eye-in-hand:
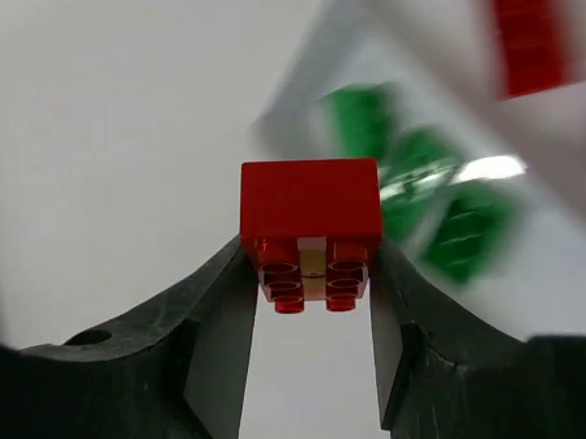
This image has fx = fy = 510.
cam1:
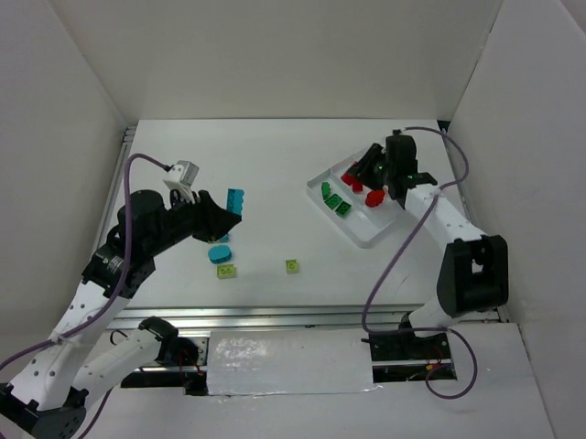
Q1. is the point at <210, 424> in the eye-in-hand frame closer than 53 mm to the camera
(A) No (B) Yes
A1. (A)

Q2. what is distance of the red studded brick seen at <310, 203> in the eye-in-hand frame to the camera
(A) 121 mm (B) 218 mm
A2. (A)

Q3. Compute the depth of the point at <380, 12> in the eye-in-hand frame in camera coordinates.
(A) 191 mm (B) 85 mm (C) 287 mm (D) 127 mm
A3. (C)

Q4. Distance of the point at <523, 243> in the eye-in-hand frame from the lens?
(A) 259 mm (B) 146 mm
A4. (A)

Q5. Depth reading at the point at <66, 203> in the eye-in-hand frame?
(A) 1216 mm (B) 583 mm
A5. (B)

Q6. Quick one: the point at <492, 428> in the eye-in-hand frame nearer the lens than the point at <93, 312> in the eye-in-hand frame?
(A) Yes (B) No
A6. (A)

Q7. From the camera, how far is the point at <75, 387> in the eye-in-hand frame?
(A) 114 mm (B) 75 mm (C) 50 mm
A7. (C)

